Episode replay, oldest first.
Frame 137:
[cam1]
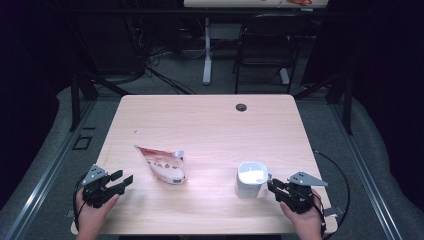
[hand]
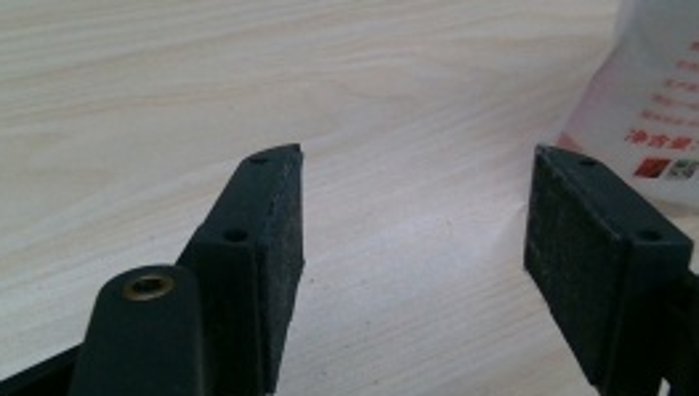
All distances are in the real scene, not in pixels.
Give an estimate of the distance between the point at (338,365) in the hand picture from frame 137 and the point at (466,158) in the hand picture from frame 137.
about 8.4 centimetres
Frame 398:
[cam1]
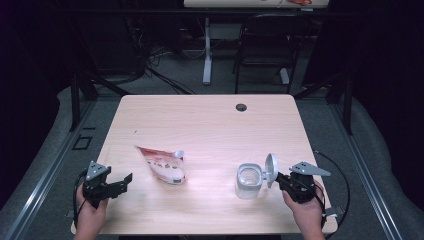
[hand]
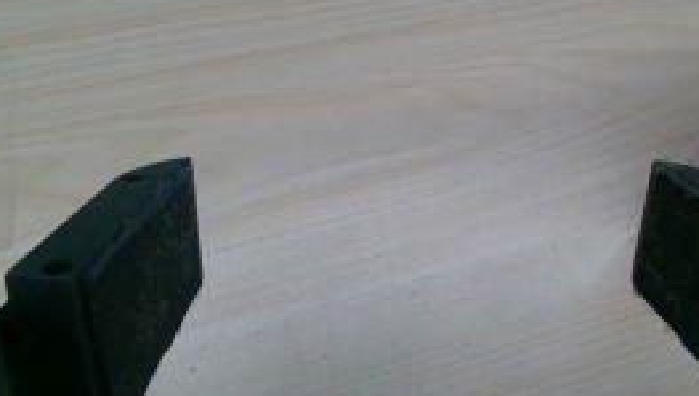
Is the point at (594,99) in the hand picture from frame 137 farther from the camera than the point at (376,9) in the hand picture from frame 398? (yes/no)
no
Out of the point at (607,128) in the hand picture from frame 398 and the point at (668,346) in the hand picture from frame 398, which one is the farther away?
the point at (607,128) in the hand picture from frame 398
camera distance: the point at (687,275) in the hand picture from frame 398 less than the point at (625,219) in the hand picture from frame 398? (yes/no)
yes
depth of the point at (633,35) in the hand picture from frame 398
about 22.4 centimetres
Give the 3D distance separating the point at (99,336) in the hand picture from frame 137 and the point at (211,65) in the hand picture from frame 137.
about 16.3 centimetres
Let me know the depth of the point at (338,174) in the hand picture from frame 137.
about 18.8 centimetres
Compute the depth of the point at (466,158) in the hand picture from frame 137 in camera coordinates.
about 19.5 centimetres
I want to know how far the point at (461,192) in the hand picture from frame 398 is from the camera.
about 18.3 centimetres
